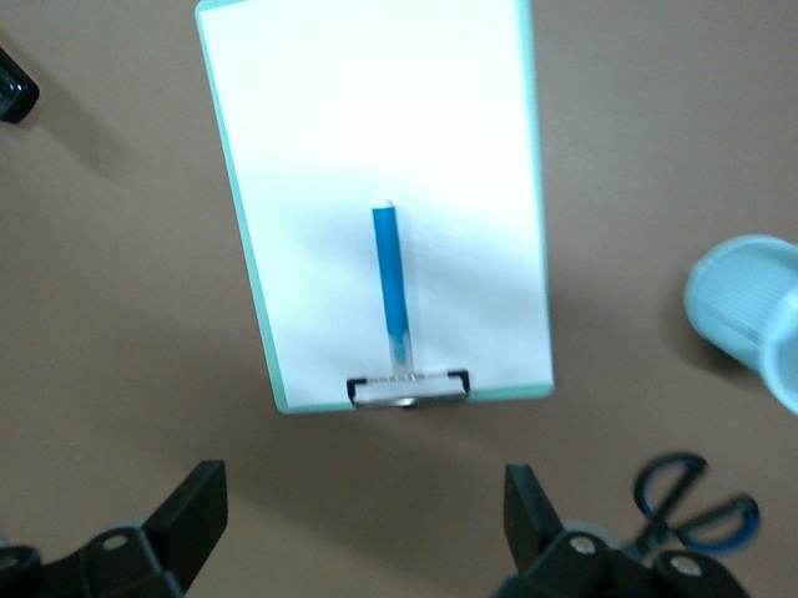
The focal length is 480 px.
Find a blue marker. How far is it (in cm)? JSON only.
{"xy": [389, 254], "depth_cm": 34.7}
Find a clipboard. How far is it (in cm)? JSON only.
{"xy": [355, 105], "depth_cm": 33.3}
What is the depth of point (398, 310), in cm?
35.8
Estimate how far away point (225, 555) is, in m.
0.445
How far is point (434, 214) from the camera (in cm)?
34.5
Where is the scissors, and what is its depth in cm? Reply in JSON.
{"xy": [741, 507], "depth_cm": 36.8}
